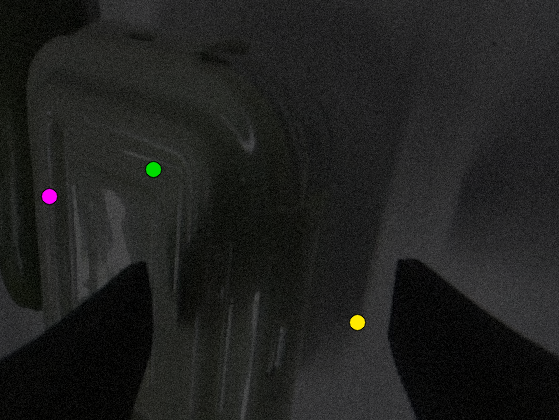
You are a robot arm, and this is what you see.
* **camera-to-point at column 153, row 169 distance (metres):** 0.12
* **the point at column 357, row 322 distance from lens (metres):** 0.17
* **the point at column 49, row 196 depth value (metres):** 0.15
